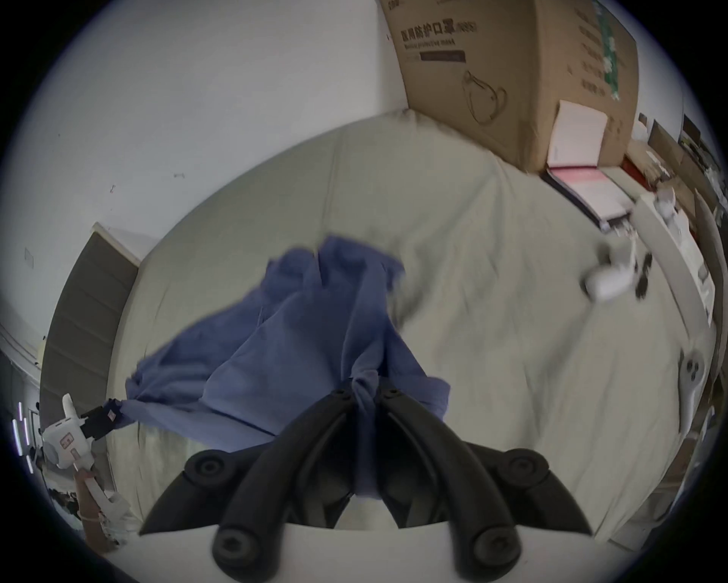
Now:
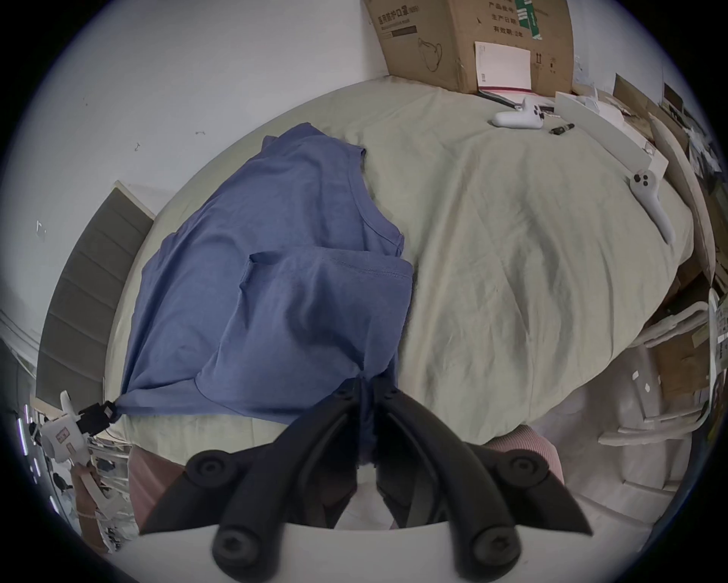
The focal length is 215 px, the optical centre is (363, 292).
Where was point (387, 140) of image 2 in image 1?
[446, 342]
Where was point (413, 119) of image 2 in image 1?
[483, 268]
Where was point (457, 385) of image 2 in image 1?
out of view
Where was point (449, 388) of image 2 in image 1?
out of view
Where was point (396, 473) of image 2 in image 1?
on the gripper
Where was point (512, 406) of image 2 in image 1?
out of view
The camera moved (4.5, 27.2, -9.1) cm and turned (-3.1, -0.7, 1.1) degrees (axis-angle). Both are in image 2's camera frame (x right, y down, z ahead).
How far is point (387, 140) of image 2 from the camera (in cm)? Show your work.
Same point in image 1: (446, 342)
Lens distortion: too large to triangulate
Depth ≈ 28.2 cm
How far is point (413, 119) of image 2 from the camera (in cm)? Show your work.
Same point in image 1: (483, 268)
Lens distortion: too large to triangulate
Depth ≈ 30.2 cm
